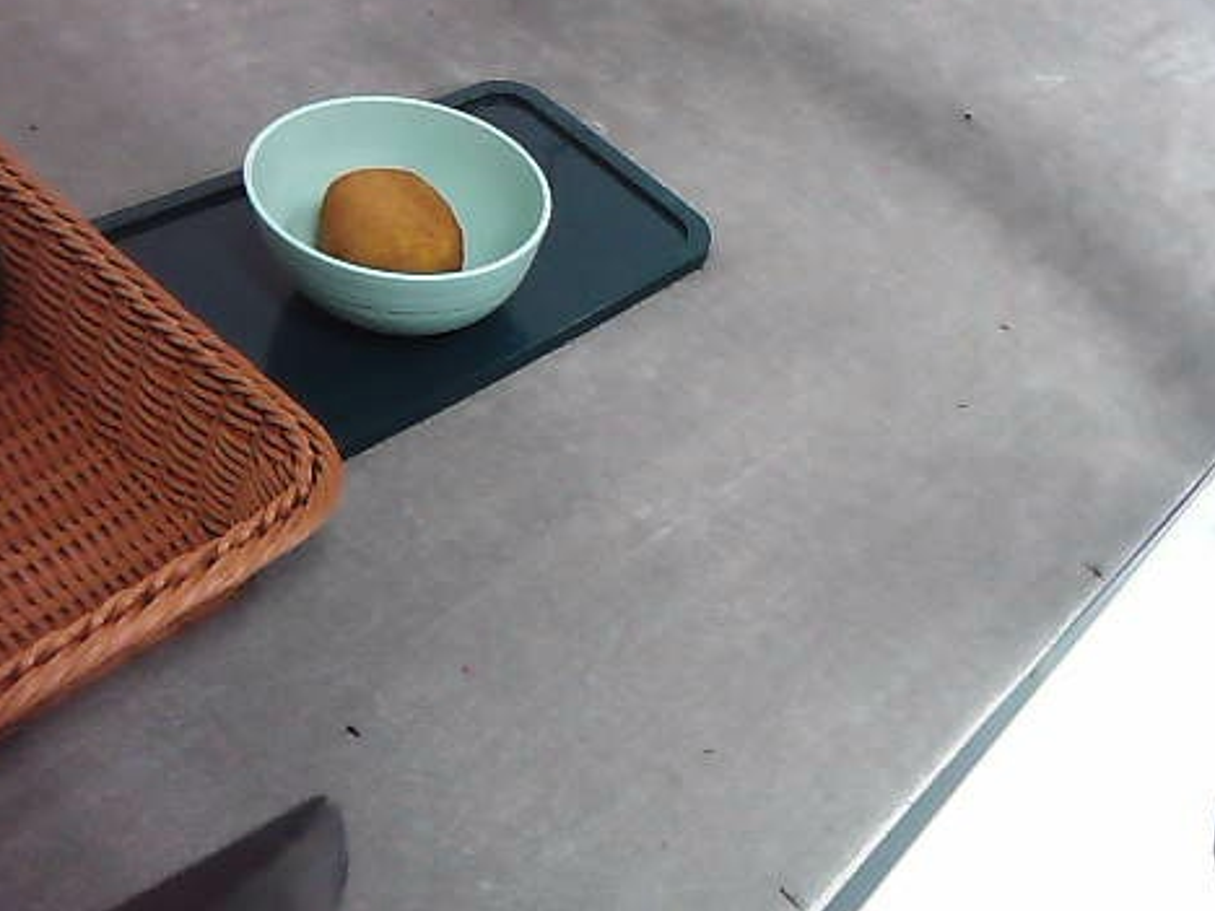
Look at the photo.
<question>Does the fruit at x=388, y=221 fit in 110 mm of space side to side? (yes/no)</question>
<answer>Yes</answer>
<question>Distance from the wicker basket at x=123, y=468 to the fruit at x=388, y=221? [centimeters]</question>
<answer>14.1 cm</answer>
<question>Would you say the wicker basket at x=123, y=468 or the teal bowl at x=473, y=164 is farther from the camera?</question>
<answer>The teal bowl</answer>
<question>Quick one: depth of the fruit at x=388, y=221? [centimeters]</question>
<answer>48.5 cm</answer>
